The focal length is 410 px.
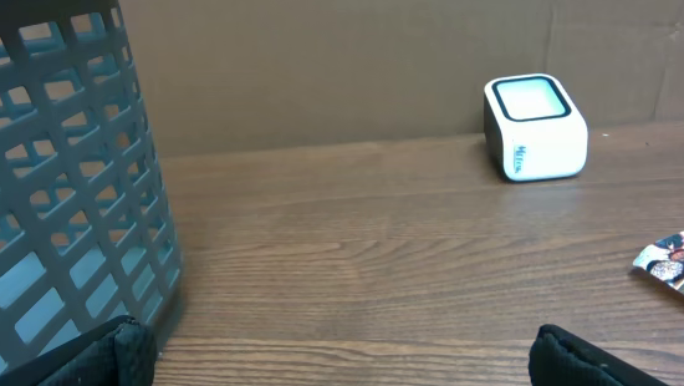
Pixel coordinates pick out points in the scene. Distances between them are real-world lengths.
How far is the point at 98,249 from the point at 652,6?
640mm

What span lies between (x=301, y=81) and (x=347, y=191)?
0.708 ft

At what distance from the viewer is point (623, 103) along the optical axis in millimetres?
557

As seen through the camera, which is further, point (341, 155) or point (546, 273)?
point (341, 155)

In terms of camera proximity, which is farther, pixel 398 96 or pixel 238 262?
pixel 398 96

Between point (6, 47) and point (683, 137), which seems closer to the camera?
point (6, 47)

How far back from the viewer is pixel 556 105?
460 mm

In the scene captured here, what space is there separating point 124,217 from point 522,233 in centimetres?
33.9

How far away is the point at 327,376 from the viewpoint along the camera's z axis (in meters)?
0.279

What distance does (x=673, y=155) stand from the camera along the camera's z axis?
47.1 centimetres

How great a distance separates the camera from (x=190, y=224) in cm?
48.3

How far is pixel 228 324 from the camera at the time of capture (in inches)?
13.16

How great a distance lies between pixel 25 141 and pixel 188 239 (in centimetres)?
28.3

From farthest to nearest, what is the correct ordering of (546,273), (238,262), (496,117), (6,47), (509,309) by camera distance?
(496,117), (238,262), (546,273), (509,309), (6,47)

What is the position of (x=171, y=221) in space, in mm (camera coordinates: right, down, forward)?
(-135, 22, 317)

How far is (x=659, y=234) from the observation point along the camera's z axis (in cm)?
35.7

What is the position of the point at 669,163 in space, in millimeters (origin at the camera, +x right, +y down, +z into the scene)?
(369, -33, 454)

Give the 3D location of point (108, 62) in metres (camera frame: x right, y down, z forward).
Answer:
(-0.139, -0.078, 0.239)

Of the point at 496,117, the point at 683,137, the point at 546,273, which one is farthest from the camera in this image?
the point at 683,137

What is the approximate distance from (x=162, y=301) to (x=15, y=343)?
0.127m

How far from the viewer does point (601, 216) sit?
0.391 m

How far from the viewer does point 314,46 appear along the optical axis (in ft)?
1.932

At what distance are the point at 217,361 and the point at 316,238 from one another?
0.160 metres
